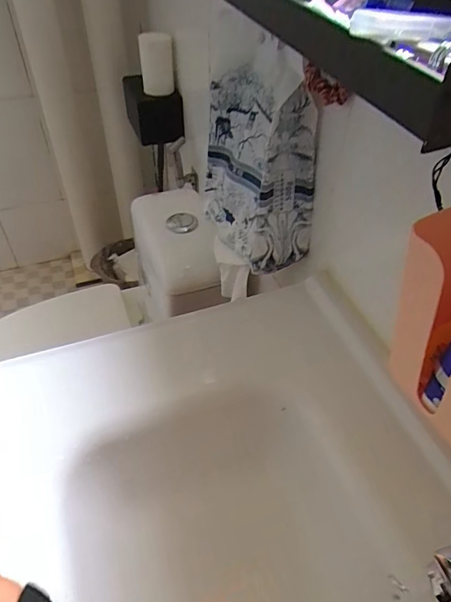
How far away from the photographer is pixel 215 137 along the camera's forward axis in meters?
0.697

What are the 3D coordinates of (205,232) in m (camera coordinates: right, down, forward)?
(-0.043, -0.145, 0.921)

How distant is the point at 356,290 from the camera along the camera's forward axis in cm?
70.2

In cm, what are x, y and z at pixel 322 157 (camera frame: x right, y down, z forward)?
(13.1, -19.4, 58.2)

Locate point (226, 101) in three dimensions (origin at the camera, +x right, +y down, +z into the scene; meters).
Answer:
(0.001, -0.306, 0.663)

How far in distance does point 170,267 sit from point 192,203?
0.632 feet

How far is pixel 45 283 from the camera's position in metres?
1.756

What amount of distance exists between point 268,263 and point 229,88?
26.6cm

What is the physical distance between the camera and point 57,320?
1.149 meters

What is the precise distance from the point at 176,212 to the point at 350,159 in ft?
1.549

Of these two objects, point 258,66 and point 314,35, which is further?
point 258,66

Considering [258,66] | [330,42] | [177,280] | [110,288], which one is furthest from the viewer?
[110,288]

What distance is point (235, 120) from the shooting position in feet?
2.212

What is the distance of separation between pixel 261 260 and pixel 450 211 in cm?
33.9

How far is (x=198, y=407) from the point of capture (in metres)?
0.524

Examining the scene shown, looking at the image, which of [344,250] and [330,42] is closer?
[330,42]

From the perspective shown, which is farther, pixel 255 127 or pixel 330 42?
pixel 255 127

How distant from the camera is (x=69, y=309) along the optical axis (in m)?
1.149

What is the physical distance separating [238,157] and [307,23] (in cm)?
21.0

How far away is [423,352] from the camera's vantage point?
369 mm

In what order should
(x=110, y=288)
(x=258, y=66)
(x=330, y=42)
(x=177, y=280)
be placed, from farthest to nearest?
(x=110, y=288)
(x=177, y=280)
(x=258, y=66)
(x=330, y=42)

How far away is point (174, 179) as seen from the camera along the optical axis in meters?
1.192

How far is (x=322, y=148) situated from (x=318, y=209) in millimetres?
95
